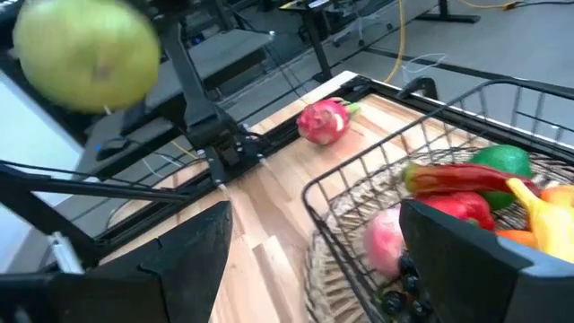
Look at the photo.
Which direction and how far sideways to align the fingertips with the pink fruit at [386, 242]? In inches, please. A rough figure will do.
4 inches to the right

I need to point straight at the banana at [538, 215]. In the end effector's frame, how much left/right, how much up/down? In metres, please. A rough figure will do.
0.20 metres to the right, 0.07 metres down

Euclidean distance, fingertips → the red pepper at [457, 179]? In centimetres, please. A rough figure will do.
27 centimetres

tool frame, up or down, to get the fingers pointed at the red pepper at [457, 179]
down

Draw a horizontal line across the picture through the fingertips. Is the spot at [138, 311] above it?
no

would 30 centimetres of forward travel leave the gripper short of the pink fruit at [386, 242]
no

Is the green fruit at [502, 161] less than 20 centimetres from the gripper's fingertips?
no

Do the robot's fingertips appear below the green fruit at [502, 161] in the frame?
yes

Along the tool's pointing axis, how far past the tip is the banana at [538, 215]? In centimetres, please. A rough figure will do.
11 centimetres

